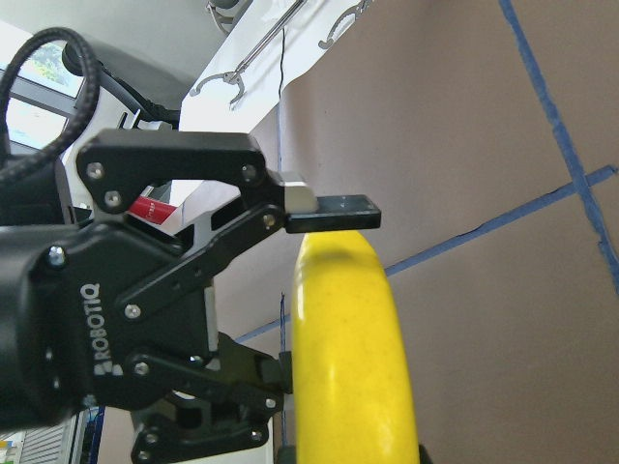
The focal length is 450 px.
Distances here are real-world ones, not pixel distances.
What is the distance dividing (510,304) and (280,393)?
233 millimetres

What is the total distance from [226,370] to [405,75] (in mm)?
448

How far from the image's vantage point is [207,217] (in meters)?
0.18

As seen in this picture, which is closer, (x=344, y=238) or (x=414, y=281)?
(x=344, y=238)

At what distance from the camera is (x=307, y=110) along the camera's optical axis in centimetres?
70.3

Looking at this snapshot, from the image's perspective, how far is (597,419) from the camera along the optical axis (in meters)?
0.29

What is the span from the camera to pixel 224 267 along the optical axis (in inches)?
6.54

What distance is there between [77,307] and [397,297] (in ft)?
1.12

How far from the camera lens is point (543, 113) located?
37.7cm

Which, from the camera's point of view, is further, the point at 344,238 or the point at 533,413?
the point at 533,413

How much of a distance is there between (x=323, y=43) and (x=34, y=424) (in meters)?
0.89

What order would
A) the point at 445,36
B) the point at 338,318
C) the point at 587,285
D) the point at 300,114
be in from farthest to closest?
the point at 300,114, the point at 445,36, the point at 587,285, the point at 338,318

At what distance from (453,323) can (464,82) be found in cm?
24.4

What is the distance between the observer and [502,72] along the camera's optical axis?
16.64 inches

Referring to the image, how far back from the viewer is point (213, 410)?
0.672ft

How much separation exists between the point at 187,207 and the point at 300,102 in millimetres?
433

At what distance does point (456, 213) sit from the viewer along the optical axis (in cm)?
42.2

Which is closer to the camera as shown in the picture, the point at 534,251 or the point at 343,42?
the point at 534,251

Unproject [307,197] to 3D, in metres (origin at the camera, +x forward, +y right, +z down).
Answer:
(0.163, -0.001, -0.012)

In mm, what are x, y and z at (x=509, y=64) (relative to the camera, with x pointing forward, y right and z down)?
(419, 186, -156)

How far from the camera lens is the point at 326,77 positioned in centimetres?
68.0

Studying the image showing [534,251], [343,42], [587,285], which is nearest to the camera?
[587,285]

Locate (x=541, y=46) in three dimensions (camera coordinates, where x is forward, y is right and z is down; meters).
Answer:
(0.396, 0.205, -0.163)
